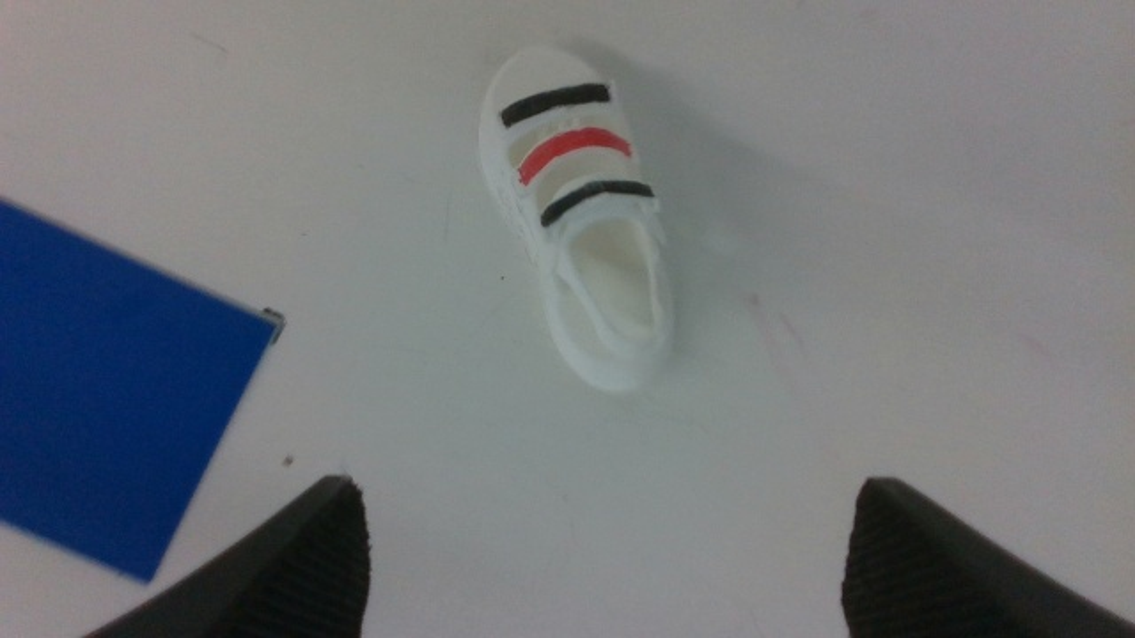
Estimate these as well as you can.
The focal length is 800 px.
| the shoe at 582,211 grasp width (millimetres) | 51 |
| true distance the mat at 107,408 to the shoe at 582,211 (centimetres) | 18.9 |
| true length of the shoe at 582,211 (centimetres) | 14.1 |
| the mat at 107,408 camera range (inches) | 11.7 |
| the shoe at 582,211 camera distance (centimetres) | 28.0 |
